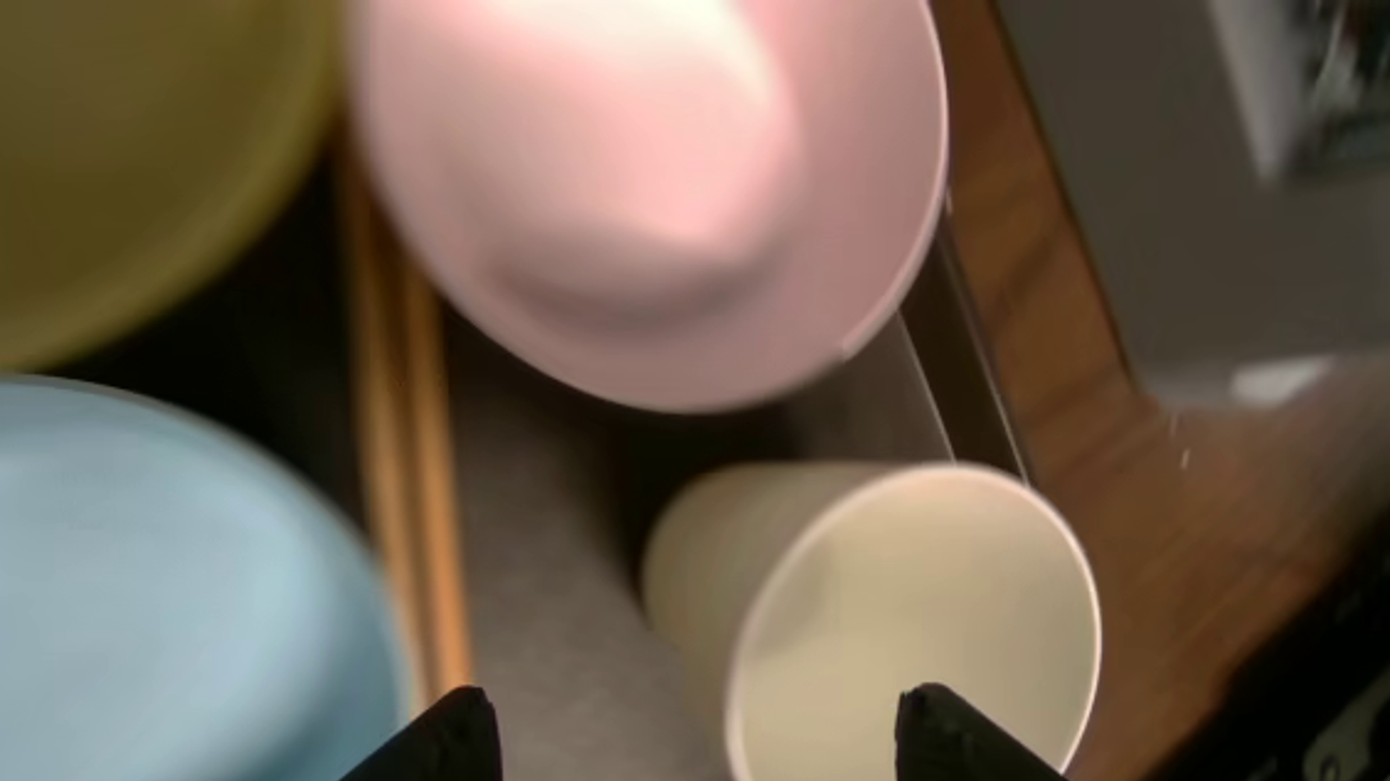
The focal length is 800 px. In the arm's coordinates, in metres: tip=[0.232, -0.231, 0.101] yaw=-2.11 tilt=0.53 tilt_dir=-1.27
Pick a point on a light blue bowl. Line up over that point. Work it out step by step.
Light blue bowl: at (151, 676)
Going straight down, the gripper lands at: (525, 553)
Gap right in the picture ≈ -0.080 m
Gap up in the picture ≈ -0.022 m
Picture right, in the arm's axes = (cos(yaw), sin(yaw)) = (cos(-2.11), sin(-2.11)) = (-0.513, -0.858)
Picture up, in the arm's axes = (-sin(yaw), cos(yaw)) = (0.858, -0.513)
Move = gap right · picture right + gap up · picture up = -0.080 · (-0.513, -0.858) + (-0.022) · (0.858, -0.513) = (0.022, 0.080) m
Target = tip + move = (0.232, -0.231) + (0.022, 0.080) = (0.254, -0.151) m
Length of the move = √(0.022² + 0.080²) = 0.083 m
Lined up to begin with (within 0.02 m)? 0.083 ≥ 0.02, so no
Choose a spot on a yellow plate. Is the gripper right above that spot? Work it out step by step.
Yellow plate: at (112, 121)
Going straight down, the gripper lands at: (525, 553)
Gap right in the picture ≈ -0.082 m
Gap up in the picture ≈ 0.093 m
Picture right, in the arm's axes = (cos(yaw), sin(yaw)) = (cos(-2.11), sin(-2.11)) = (-0.513, -0.858)
Picture up, in the arm's axes = (-sin(yaw), cos(yaw)) = (0.858, -0.513)
Move = gap right · picture right + gap up · picture up = -0.082 · (-0.513, -0.858) + 0.093 · (0.858, -0.513) = (0.122, 0.023) m
Target = tip + move = (0.232, -0.231) + (0.122, 0.023) = (0.354, -0.208) m
Length of the move = √(0.122² + 0.023²) = 0.124 m
Lined up (within 0.02 m)? 0.124 ≥ 0.02, so no
